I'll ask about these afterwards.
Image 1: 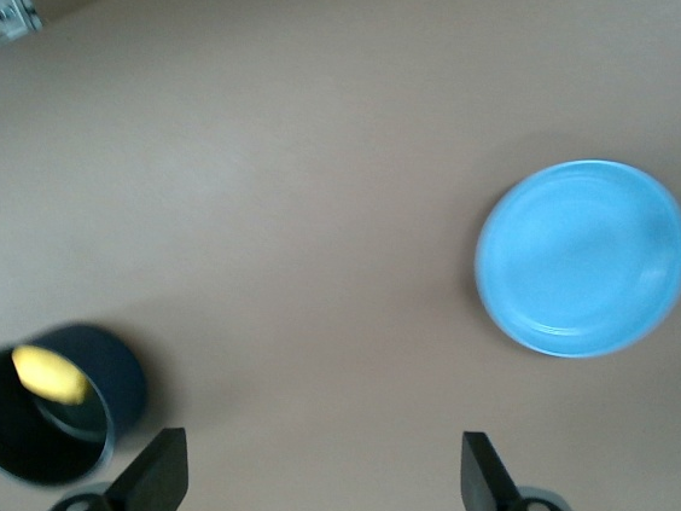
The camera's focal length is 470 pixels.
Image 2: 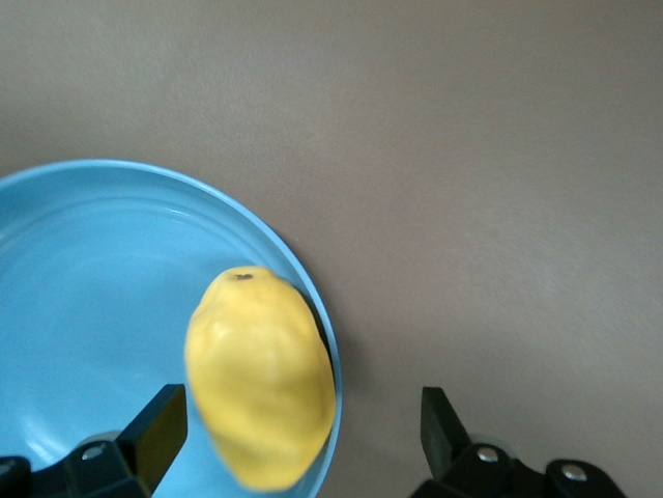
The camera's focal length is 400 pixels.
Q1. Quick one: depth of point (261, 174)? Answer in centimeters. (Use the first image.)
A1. 50.2

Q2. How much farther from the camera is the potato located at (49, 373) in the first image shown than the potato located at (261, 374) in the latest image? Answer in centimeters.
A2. 36.3

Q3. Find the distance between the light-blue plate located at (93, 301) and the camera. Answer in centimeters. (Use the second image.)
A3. 18.8

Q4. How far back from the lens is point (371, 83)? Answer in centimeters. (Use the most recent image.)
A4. 18.6

